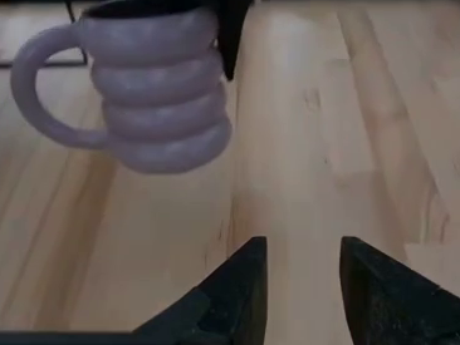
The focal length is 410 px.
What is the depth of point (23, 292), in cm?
29.9
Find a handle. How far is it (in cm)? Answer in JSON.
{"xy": [57, 39], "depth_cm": 21.7}
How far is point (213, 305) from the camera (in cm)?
6.8
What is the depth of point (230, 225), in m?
0.341
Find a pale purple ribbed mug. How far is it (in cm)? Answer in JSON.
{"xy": [146, 39], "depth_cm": 22.0}
